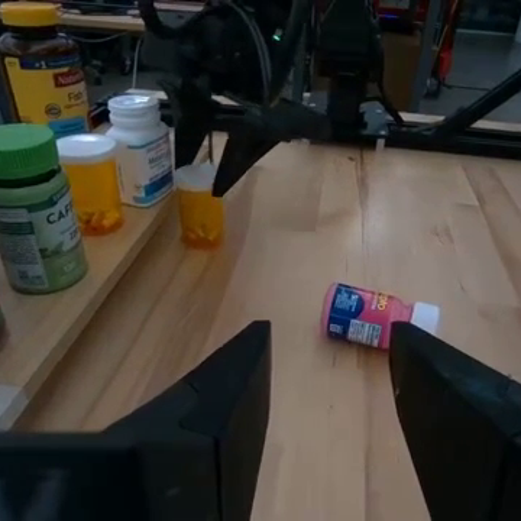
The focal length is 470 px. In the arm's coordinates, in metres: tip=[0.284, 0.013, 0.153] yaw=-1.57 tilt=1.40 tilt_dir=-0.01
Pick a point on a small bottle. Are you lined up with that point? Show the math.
Small bottle: pixel (200, 212)
Going straight down, the gripper lands: below the picture
Gap right in the picture ≈ -0.090 m
Gap up in the picture ≈ 0.289 m
Picture right, in the arm's axes = (cos(yaw), sin(yaw)) = (cos(-1.57), sin(-1.57)) = (0.001, -1.000)
Picture up, in the arm's axes = (-sin(yaw), cos(yaw)) = (1.000, 0.001)
Move = gap right × picture right + gap up × picture up = -0.090 × (0.001, -1.000) + 0.289 × (1.000, 0.001) = (0.289, 0.090) m
Target = tip + move = (0.284, 0.013) + (0.289, 0.090) = (0.573, 0.103) m
Distance to move = √(0.289² + 0.090²) = 0.303 m
Lined up (within 0.02 m)? 0.303 ≥ 0.02, so no
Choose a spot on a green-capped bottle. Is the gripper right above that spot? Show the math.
Green-capped bottle: pixel (32, 203)
Going straight down, the gripper lands: below the picture
Gap right in the picture ≈ -0.157 m
Gap up in the picture ≈ 0.157 m
Picture right, in the arm's axes = (cos(yaw), sin(yaw)) = (cos(-1.57), sin(-1.57)) = (0.001, -1.000)
Picture up, in the arm's axes = (-sin(yaw), cos(yaw)) = (1.000, 0.001)
Move = gap right × picture right + gap up × picture up = -0.157 × (0.001, -1.000) + 0.157 × (1.000, 0.001) = (0.157, 0.157) m
Target = tip + move = (0.284, 0.013) + (0.157, 0.157) = (0.441, 0.170) m
Distance to move = √(0.157² + 0.157²) = 0.222 m
Lined up (within 0.02 m)? 0.222 ≥ 0.02, so no
